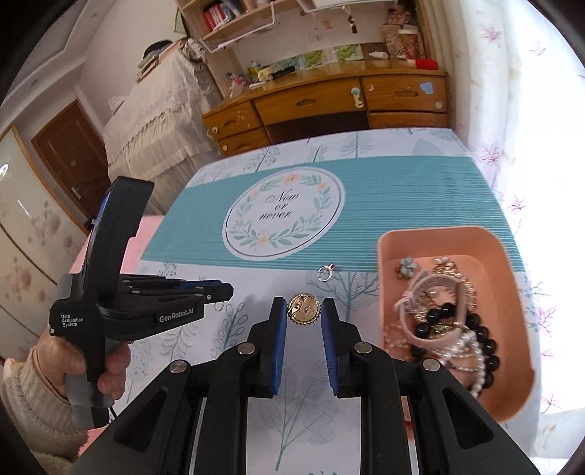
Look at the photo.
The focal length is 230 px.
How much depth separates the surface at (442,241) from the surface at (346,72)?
46.6 cm.
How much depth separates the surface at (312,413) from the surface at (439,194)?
10.0 cm.
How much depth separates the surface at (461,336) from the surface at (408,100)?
51.6 cm.
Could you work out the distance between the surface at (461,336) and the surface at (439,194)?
20.5 cm.
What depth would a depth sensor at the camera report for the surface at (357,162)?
35.9 cm.
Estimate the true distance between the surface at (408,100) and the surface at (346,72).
26.8 cm.
